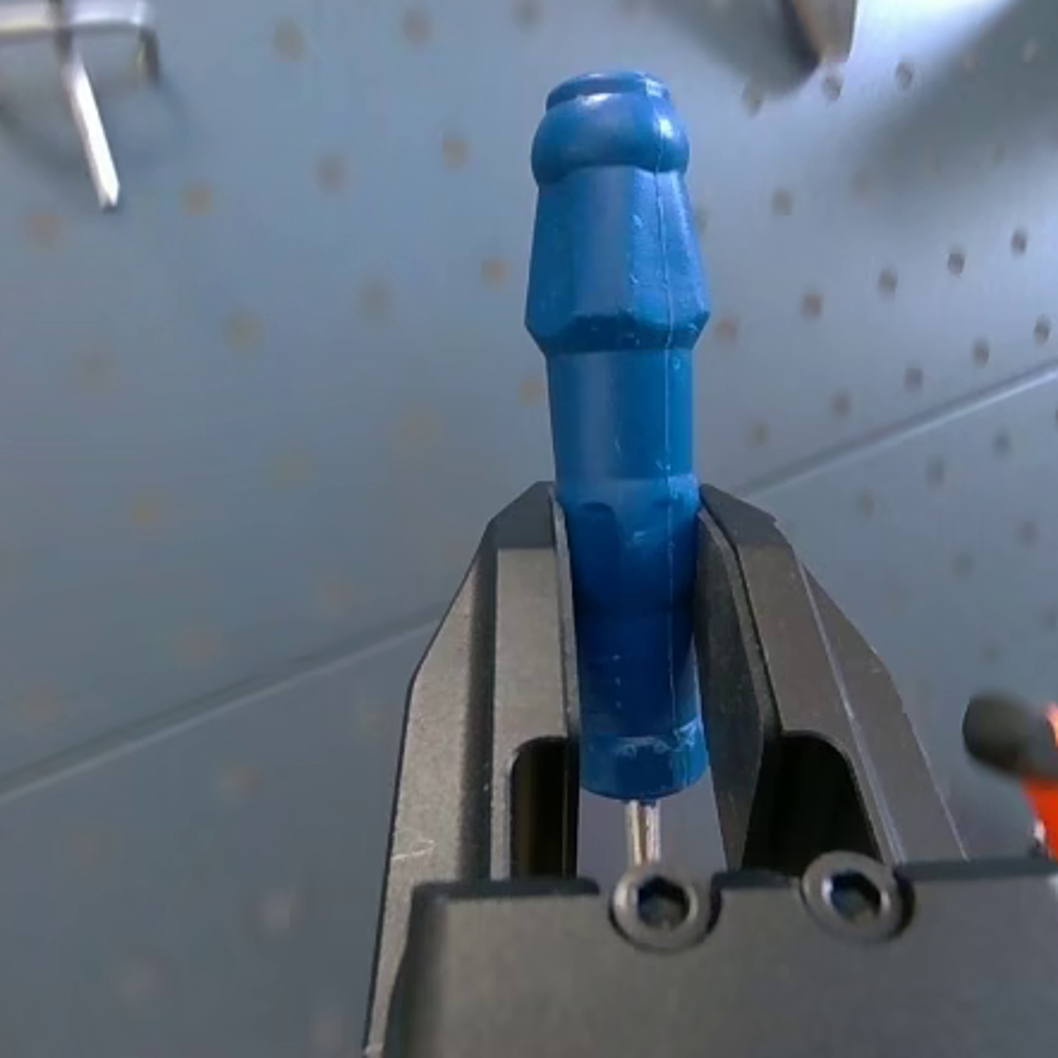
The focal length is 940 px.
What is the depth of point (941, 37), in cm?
26.5
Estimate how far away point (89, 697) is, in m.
0.19
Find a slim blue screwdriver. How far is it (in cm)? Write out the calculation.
Position in the image: (625, 412)
Opposite edges: (617, 73), (617, 798)
Size in pixels = 798 - 73 = 725 px
True size ≈ 9.3 cm
Depth = focal length × true size / size in pixels = 940 × 9.3 / 725 = 12.1 cm
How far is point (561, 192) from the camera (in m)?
0.12
